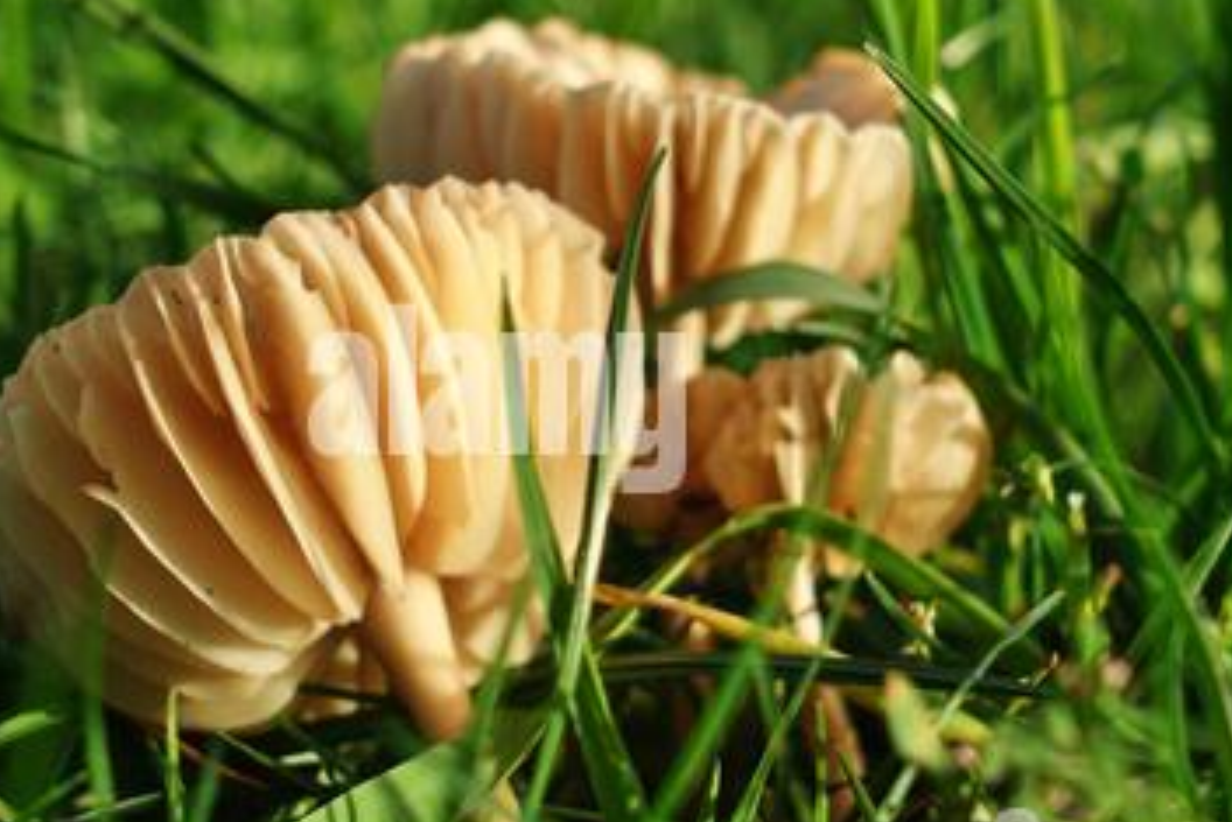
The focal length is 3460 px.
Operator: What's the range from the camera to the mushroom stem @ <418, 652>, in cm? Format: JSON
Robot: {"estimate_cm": 23.2}
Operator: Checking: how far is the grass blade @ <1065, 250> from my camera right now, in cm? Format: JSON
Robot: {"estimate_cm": 24.1}
